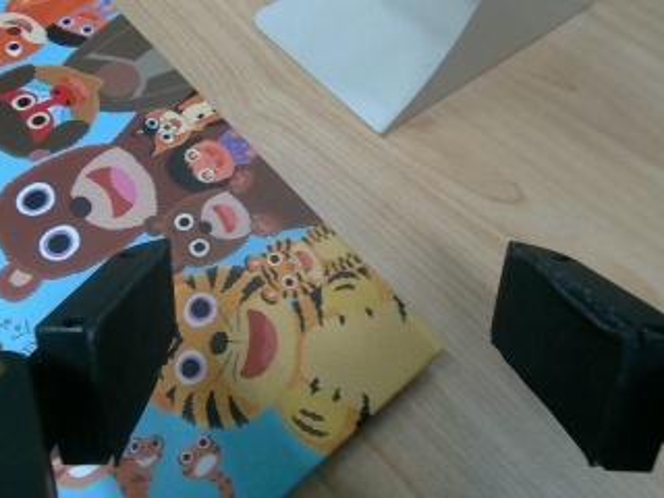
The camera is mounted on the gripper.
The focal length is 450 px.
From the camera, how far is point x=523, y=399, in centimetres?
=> 13.0cm
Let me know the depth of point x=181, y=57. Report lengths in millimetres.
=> 174mm
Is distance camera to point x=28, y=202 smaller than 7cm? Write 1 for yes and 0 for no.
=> 0
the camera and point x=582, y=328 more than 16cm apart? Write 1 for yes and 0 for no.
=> 0
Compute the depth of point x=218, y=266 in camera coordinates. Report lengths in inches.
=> 4.9in
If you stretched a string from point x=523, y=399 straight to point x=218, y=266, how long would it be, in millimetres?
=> 93mm
